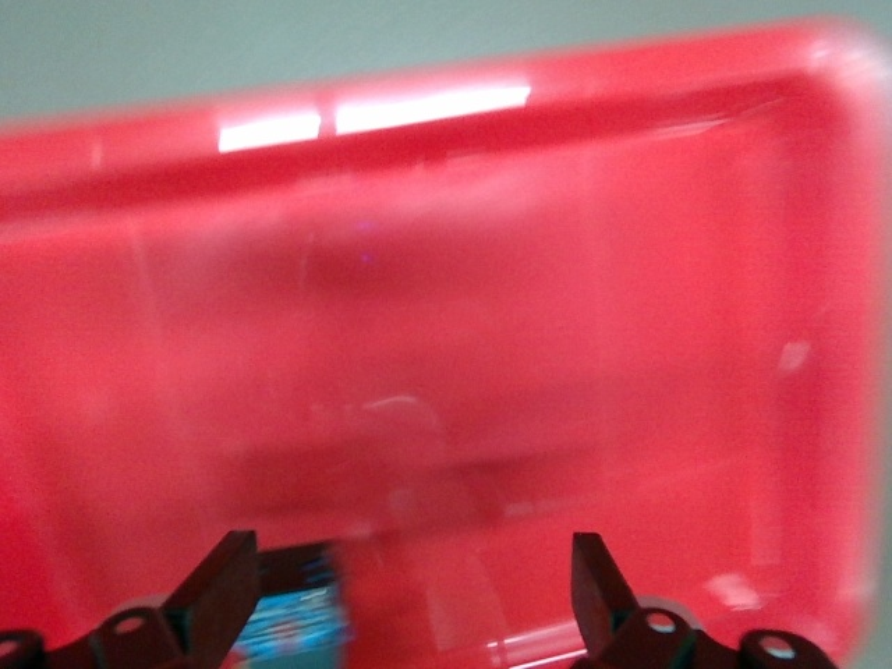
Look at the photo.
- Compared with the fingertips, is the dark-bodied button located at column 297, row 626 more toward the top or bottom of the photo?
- bottom
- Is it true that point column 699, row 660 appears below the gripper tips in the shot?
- yes
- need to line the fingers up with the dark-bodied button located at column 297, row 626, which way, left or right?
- left
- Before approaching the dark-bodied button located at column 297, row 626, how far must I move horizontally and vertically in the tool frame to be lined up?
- left: 1.6 inches, then down: 1.4 inches
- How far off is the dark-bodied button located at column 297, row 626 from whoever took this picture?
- 7.2 inches
